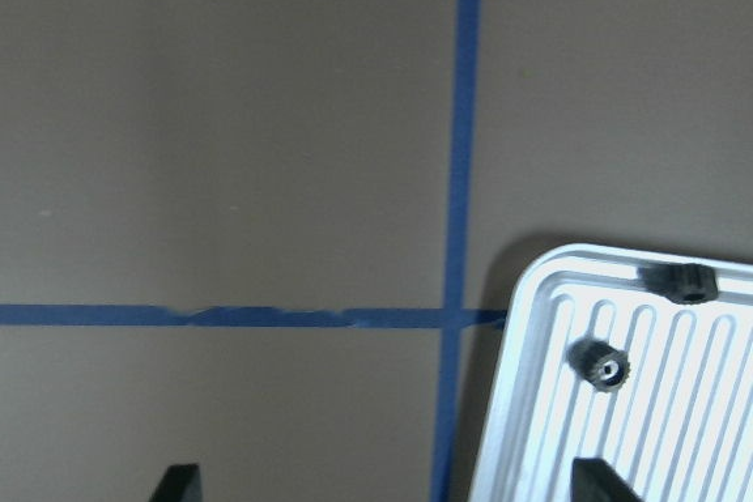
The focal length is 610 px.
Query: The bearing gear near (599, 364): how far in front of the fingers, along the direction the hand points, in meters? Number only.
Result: 0.122
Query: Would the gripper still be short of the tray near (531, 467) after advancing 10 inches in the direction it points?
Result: no
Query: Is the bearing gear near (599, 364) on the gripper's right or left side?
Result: right
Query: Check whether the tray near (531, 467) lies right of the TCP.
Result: yes
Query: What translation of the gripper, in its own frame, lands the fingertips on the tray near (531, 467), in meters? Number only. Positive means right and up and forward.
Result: 0.084, -0.063, 0.136
